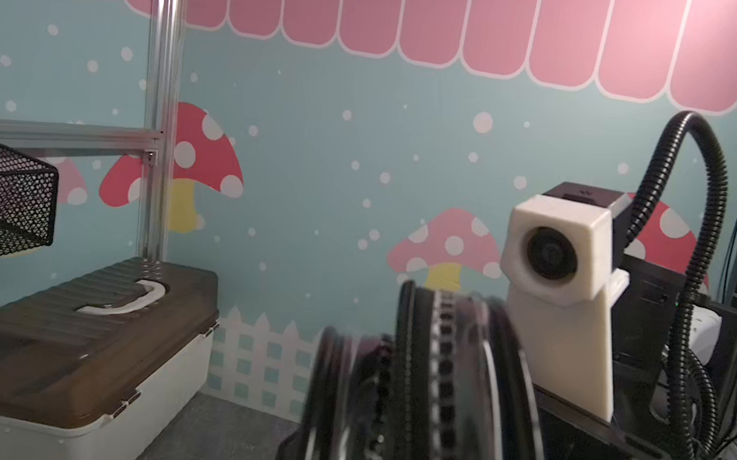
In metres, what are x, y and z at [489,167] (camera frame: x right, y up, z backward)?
(0.201, 0.096, -0.646)

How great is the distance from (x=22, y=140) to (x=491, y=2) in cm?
68.1

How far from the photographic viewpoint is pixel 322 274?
75.9 centimetres

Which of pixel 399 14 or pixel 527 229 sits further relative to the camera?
pixel 399 14

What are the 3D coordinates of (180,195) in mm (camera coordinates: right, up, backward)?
(-356, 65, -814)

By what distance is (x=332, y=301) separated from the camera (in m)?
0.761

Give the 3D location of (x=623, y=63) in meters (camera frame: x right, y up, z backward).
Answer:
(0.386, 0.235, -0.571)

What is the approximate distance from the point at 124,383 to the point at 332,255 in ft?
1.126

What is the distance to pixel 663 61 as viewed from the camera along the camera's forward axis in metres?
0.557

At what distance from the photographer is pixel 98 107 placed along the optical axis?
0.686 m

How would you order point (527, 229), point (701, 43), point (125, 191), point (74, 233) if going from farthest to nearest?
point (125, 191)
point (74, 233)
point (701, 43)
point (527, 229)

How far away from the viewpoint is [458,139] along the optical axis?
0.653 m

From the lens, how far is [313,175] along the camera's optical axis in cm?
73.4

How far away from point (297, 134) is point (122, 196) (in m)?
0.332

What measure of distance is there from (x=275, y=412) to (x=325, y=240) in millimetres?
342

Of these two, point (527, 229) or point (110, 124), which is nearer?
point (527, 229)

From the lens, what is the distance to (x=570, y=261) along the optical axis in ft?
0.428

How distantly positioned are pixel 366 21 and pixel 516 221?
0.616 m

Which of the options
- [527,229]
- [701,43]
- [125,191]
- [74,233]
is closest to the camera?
[527,229]

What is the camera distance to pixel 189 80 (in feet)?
2.530

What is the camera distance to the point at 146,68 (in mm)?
757

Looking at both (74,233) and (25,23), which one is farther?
(74,233)

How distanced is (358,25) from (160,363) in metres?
0.585
